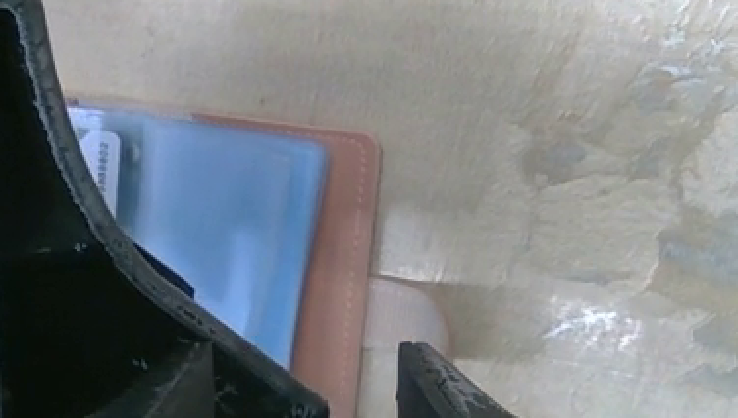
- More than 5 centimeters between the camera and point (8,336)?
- Yes.
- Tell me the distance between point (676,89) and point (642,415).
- 8.5 centimeters.
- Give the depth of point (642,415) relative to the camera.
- 22.9 centimeters.
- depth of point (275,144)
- 24.3 centimeters.
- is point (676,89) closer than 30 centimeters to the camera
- Yes.
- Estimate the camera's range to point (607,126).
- 21.9 centimeters.
